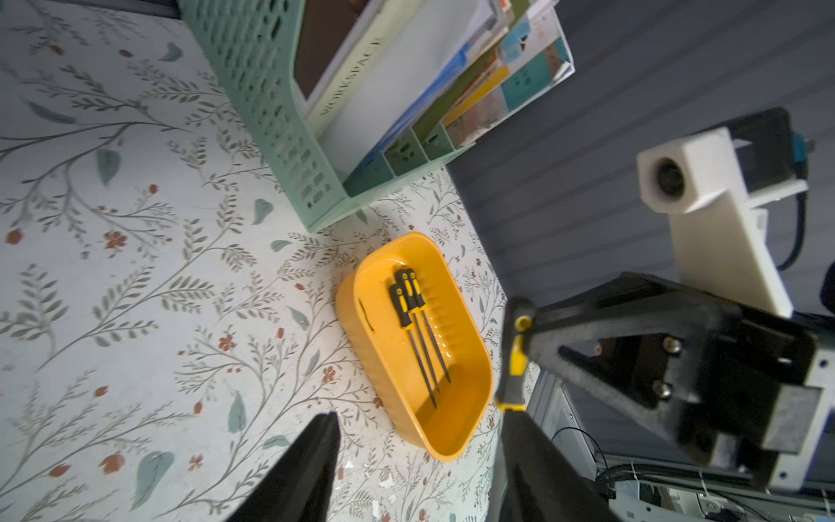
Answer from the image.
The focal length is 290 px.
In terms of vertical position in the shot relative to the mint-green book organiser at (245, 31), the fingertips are further down.
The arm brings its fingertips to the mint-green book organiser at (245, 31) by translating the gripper 159 mm to the left, 143 mm up and 268 mm forward.
